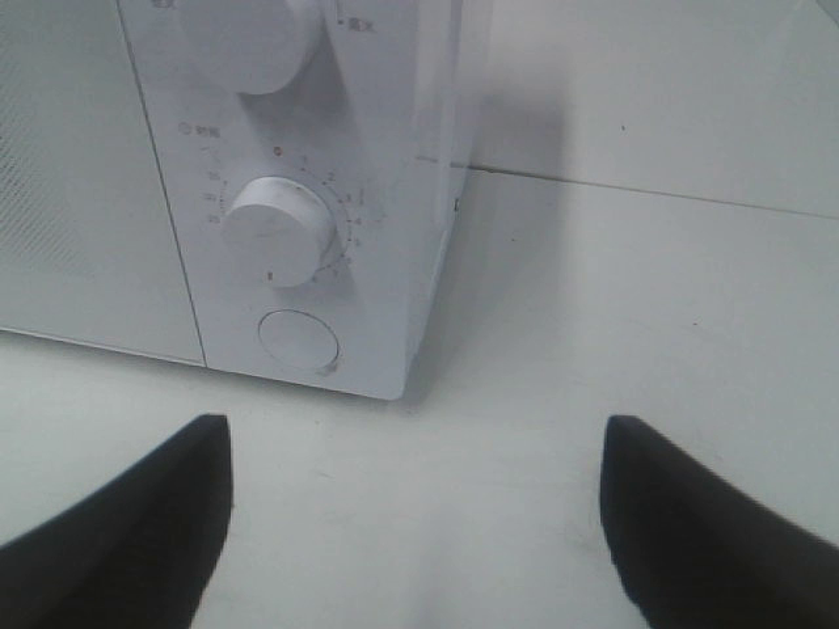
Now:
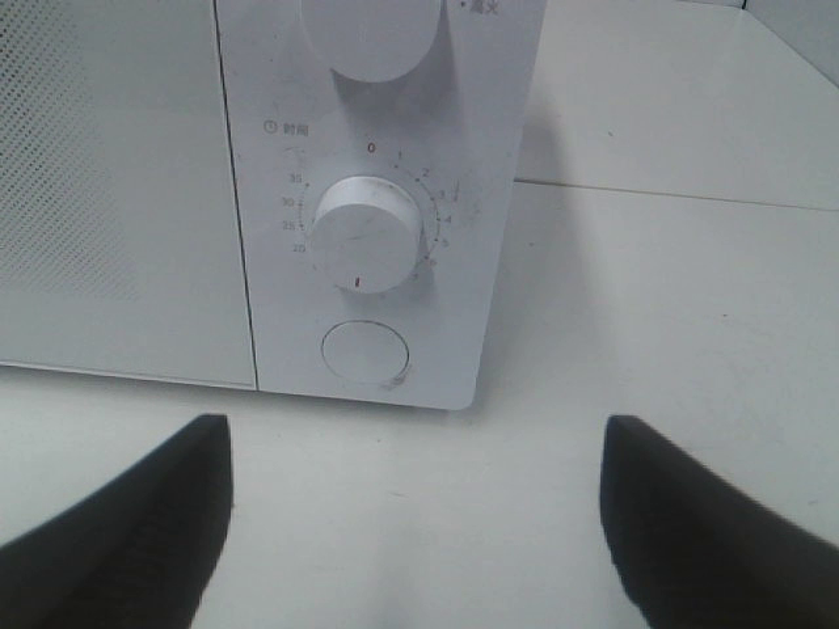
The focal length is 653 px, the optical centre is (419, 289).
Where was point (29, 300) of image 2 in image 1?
[2, 275]
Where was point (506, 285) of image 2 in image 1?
[477, 278]
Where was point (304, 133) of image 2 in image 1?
[216, 135]
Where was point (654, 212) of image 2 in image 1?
[650, 211]
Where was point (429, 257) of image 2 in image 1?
[344, 255]
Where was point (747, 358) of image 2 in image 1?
[707, 366]
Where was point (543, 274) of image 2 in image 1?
[517, 269]
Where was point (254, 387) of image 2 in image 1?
[203, 364]
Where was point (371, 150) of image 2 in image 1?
[278, 153]
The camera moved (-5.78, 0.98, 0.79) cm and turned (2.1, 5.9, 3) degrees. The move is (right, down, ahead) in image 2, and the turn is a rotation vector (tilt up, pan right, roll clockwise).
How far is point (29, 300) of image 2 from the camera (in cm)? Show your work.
Same point in image 1: (2, 275)
Lens distortion: small
Without the rotation = (2, 275) rotated by (-2.1, -5.9, -3) degrees = (-99, 324)
Parallax in x = -99 − 29 = -128 px
Pixels from centre = -99 − 419 = -518 px
Depth = (focal length × move right − pixels from centre × move ahead) / parallax = (653 × (-5.78) − (-518) × 0.79) / (-128) = (-3774.34 − (-409.22)) / (-128) = -3365.12 / (-128) = 26.3 cm
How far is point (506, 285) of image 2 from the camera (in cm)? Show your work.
Same point in image 1: (477, 278)
Lens distortion: small
Without the rotation = (477, 278) rotated by (-2.1, -5.9, -3) degrees = (410, 301)
Parallax in x = 410 − 506 = -96 px
Pixels from centre = 410 − 419 = -9 px
Depth = (focal length × move right − pixels from centre × move ahead) / parallax = (653 × (-5.78) − (-9) × 0.79) / (-96) = (-3774.34 − (-7.11)) / (-96) = -3767.23 / (-96) = 39.2 cm
